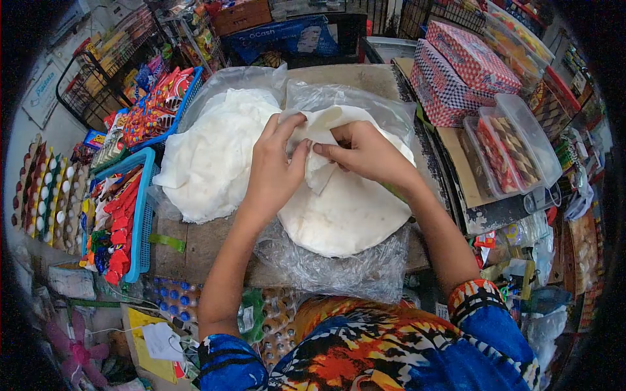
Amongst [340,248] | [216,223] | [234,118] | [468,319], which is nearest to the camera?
[468,319]

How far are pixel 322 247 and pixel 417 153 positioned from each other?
10.08 inches

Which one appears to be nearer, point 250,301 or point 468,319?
point 468,319

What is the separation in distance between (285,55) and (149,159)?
5.641 feet

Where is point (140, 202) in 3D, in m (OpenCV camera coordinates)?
(-0.344, 0.007, 0.289)

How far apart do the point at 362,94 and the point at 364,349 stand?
16.64 inches

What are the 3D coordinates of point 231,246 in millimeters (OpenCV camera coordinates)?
(-101, 60, 231)

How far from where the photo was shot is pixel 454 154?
314 millimetres

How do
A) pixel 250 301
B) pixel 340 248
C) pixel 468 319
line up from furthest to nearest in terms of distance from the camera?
pixel 250 301
pixel 340 248
pixel 468 319

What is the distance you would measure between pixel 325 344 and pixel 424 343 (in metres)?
0.117

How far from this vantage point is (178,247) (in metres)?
0.317

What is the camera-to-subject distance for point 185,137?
13.36 inches

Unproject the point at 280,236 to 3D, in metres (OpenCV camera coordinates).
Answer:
(-0.049, 0.058, 0.300)

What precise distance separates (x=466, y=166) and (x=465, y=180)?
0.031m

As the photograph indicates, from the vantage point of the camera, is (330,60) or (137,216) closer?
(137,216)

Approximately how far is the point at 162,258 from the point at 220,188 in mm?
212

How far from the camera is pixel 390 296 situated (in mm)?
255

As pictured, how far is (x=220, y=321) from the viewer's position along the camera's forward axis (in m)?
0.246

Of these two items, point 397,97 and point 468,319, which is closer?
point 468,319

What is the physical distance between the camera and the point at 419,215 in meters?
0.242

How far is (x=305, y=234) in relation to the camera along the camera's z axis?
11.48 inches

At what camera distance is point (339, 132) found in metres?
0.243

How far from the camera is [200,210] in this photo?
32.1 centimetres
